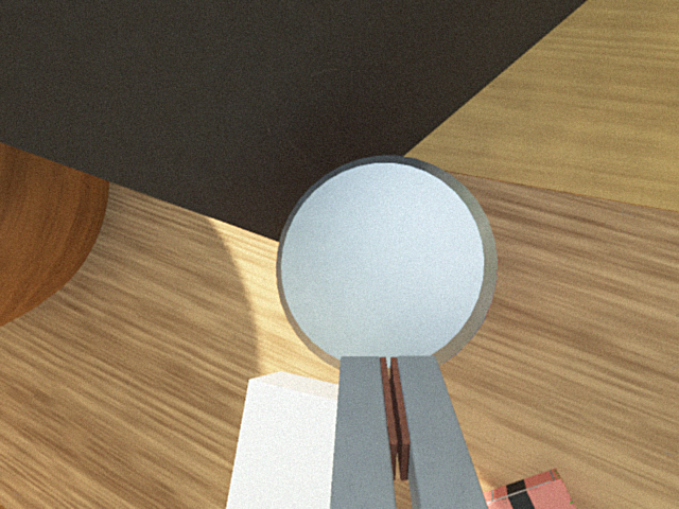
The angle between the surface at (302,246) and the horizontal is 0°.
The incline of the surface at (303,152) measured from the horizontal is 90°.
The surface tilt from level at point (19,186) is 85°.
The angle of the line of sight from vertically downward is 19°.
